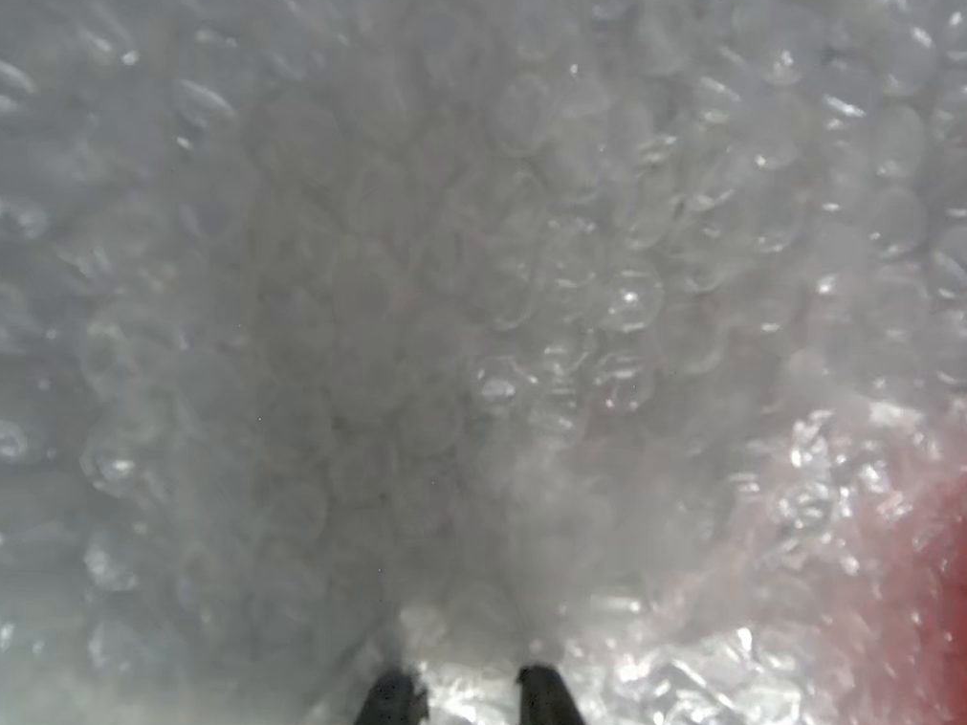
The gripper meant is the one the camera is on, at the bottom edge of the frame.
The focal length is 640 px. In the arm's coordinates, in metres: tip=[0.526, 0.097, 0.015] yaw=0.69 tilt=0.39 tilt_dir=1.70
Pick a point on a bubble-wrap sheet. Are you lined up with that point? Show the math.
Bubble-wrap sheet: at (277, 244)
Going straight down, the gripper lands at: (473, 715)
Error right in the image: about -0.025 m
Error up in the image: about 0.064 m
Image right, in the arm's axes = (cos(yaw), sin(yaw)) = (cos(0.69), sin(0.69)) = (0.771, 0.637)
Image up, in the arm's axes = (-sin(yaw), cos(yaw)) = (-0.637, 0.771)
Move = error right * image right + error up * image up = -0.025 * (0.771, 0.637) + 0.064 * (-0.637, 0.771) = (-0.060, 0.033) m
Goal = tip + move = (0.526, 0.097) + (-0.060, 0.033) = (0.466, 0.130) m
Length of the move = sqrt((-0.060)^2 + 0.033^2) = 0.068 m
Lined up (within 0.02 m)? 0.068 >= 0.02, so no
